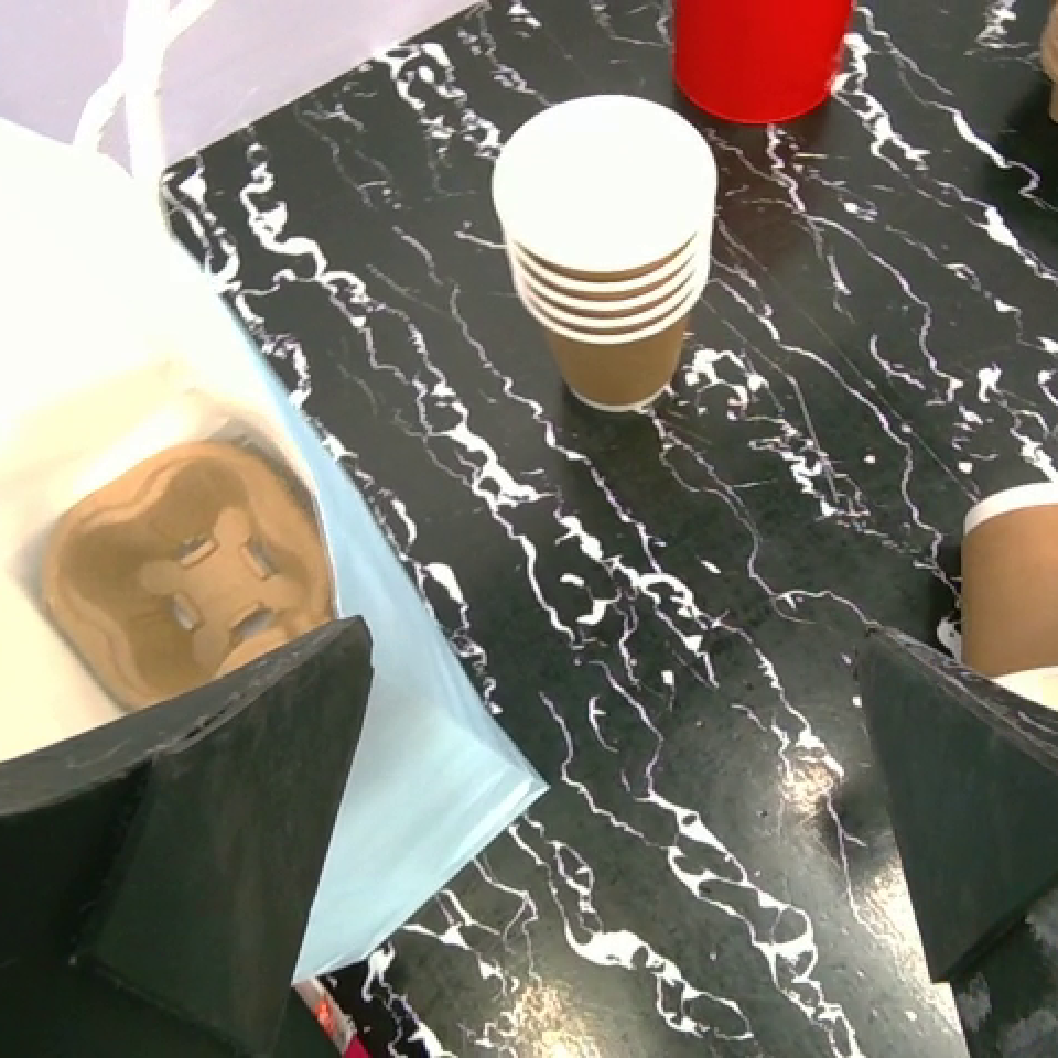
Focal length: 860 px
Tell me whether the white paper bag at [82, 351] has to head closer to the camera or farther from the camera to reach the red cup at [754, 60].
Farther.
Direction check: does moving the brown pulp cup carrier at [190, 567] to the red cup at [754, 60] mean going left or right in the image?
Right.
To get the white paper bag at [82, 351] over to the top cup at [607, 181], would it have to go right or left in the image?
Right.
Check this for me: is the top cup at [607, 181] narrower than 0.04 m?
No.
in the photo, does the top cup at [607, 181] have to go down or up to get to the white paper bag at [82, 351]?
Down.
Against the white paper bag at [82, 351], is the red cup at [754, 60] down or up in the picture?
Up.
The white paper bag at [82, 351] stays where it is. Does the brown pulp cup carrier need to move up or down in the image to get there?
Up.
